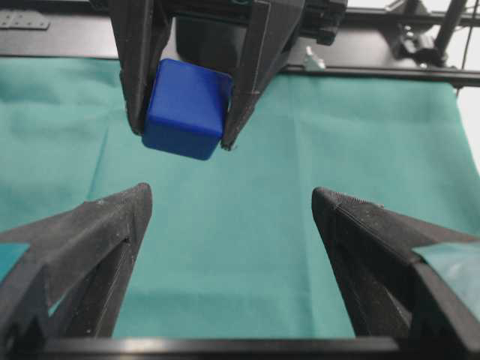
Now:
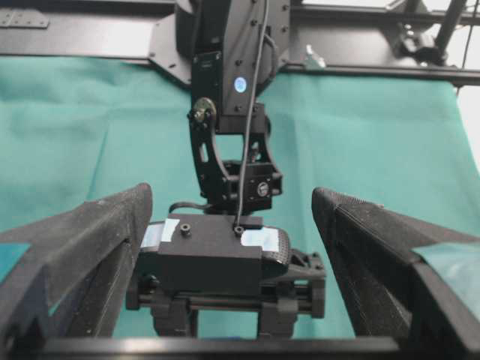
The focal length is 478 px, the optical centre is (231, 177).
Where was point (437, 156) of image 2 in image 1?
[437, 157]
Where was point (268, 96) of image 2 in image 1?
[269, 97]
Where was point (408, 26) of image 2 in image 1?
[408, 27]
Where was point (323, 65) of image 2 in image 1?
[323, 66]
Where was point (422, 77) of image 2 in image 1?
[422, 78]
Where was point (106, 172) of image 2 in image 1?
[106, 172]
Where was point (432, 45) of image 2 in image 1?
[431, 46]
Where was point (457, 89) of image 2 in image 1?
[457, 90]
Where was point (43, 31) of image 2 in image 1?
[44, 32]
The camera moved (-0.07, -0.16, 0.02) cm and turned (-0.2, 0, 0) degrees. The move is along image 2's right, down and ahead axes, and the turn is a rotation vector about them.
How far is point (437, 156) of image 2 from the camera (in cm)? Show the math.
Match in image 1: (437, 157)
Lens distortion: small
With the camera's turn undone = (437, 157) rotated by (0.2, 0, 0) degrees = (437, 155)
Parallax in y = 155 - 156 = -1 px, too small to triangulate
Depth ≈ 59.8 cm
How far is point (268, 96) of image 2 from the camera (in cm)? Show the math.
Match in image 1: (269, 97)
Lens distortion: small
With the camera's turn undone = (269, 97) rotated by (0.2, 0, 0) degrees = (269, 95)
Parallax in x = 269 - 268 = 1 px, too small to triangulate
Depth ≈ 65.0 cm
